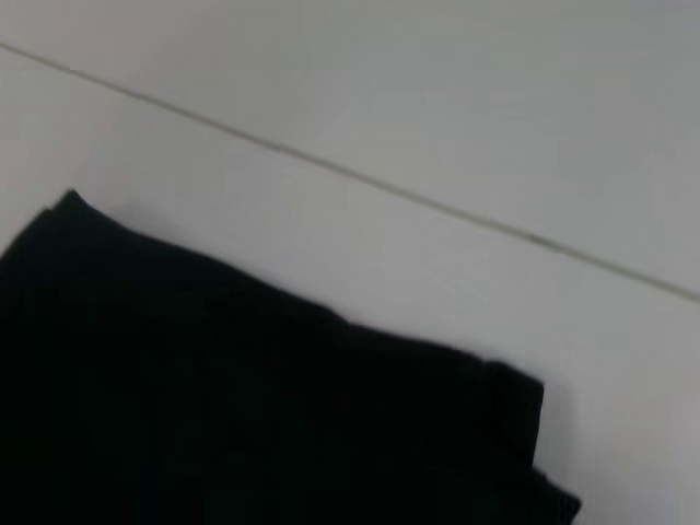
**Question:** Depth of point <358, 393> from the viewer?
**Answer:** 0.268 m.

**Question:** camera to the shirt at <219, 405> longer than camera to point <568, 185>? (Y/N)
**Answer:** N.

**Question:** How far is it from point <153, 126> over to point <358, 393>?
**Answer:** 0.200 m.

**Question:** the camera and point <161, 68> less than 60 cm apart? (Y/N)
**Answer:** Y.

